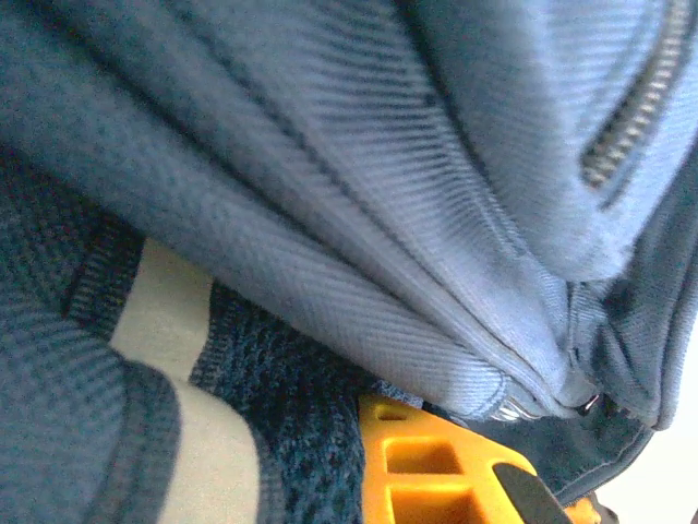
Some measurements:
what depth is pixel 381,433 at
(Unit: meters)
Roughly 0.072 m.
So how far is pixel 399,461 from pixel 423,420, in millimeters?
Around 8 mm, point to point.
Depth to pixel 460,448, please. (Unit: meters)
I'd estimate 0.068 m.
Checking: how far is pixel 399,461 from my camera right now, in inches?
That's 2.9 in.
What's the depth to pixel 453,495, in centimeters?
It's about 5.9 cm away.
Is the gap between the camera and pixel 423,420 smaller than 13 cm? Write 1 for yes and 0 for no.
1
